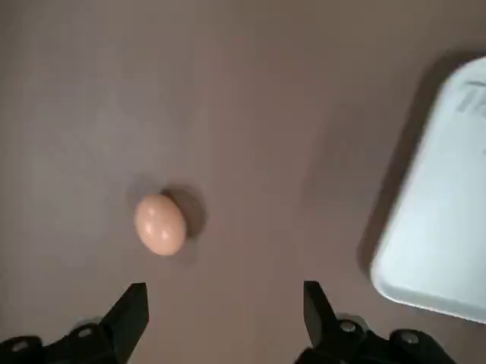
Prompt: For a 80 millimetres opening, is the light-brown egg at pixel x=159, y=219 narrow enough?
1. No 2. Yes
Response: 2

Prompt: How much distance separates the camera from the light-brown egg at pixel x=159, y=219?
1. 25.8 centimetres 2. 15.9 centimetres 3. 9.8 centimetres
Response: 1

